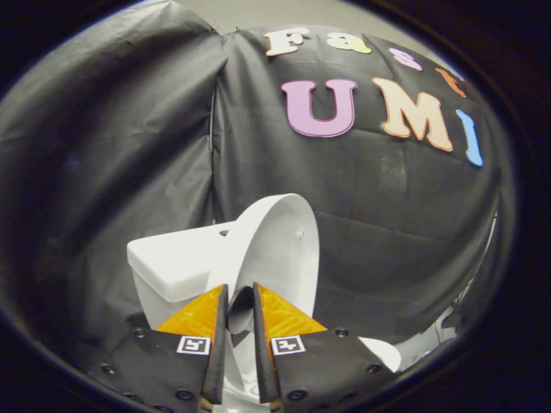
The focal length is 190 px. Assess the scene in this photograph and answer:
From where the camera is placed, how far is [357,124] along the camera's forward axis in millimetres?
581

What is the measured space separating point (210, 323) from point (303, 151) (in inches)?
27.82

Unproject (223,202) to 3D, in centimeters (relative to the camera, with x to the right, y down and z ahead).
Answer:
(-18.8, -1.9, 66.4)

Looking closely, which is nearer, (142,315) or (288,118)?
(142,315)

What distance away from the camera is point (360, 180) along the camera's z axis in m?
0.61

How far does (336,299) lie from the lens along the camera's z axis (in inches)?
26.56

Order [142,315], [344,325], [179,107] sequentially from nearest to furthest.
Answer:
[142,315] < [179,107] < [344,325]

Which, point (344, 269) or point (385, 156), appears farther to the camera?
point (344, 269)

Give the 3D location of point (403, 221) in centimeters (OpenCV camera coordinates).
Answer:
(46.2, 5.4, 55.7)

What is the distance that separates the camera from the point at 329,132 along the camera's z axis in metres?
0.64

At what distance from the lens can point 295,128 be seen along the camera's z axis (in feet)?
2.27

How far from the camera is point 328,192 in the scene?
2.201 ft

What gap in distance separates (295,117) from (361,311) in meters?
0.96

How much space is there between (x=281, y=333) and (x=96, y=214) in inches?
20.96

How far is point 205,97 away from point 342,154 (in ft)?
1.98

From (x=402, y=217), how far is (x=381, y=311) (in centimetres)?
46.4

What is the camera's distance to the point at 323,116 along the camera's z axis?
636 mm

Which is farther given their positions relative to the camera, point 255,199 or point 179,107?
point 255,199

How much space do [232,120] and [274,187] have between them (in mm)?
401

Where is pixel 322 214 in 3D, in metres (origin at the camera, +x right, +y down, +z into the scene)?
(0.176, 0.034, 0.687)

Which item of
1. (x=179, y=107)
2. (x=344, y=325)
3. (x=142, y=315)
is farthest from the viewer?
(x=344, y=325)

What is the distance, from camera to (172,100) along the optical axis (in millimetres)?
491

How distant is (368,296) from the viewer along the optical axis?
2.019ft
